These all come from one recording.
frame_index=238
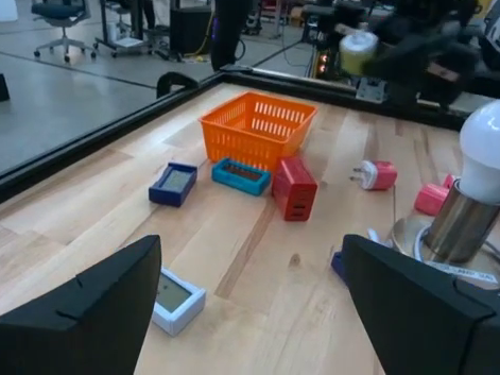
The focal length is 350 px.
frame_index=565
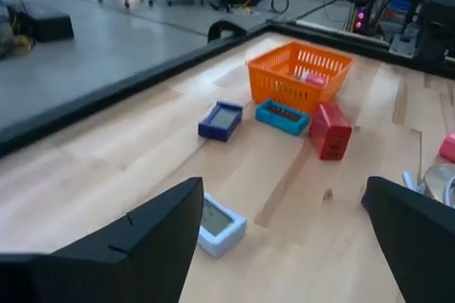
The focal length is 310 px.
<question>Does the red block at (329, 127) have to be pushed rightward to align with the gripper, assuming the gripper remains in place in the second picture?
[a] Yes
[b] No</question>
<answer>b</answer>
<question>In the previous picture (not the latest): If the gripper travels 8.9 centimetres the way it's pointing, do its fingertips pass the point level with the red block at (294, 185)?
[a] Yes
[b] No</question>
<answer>b</answer>
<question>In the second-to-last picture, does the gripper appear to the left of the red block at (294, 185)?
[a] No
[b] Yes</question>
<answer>b</answer>
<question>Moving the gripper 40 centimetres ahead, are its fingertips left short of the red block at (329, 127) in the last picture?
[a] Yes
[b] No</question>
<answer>b</answer>
